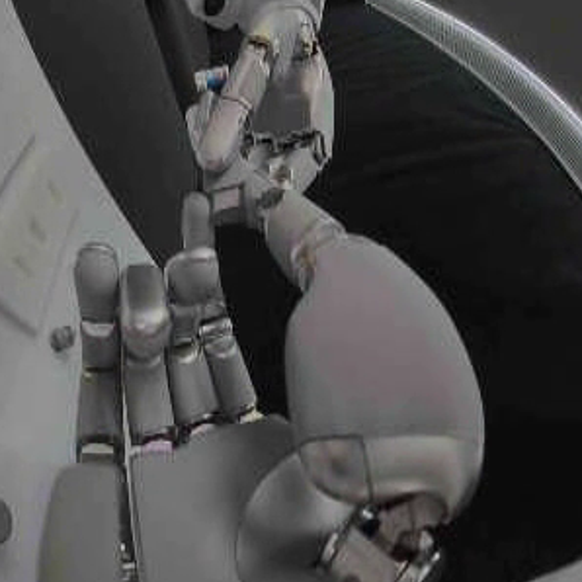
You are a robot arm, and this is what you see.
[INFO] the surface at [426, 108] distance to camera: 1137mm.
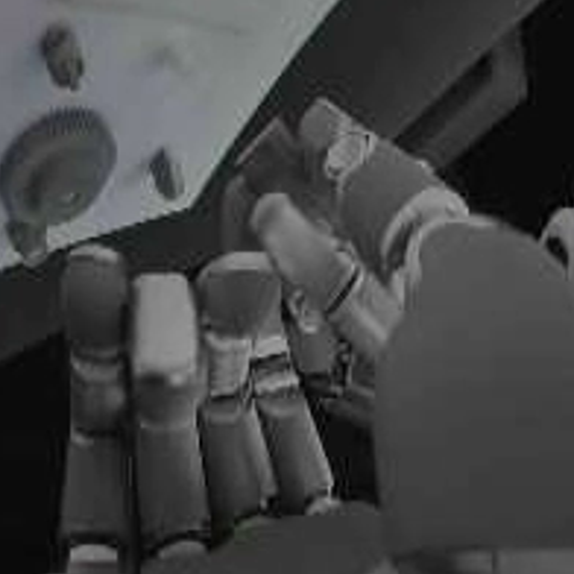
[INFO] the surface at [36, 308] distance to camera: 315mm.
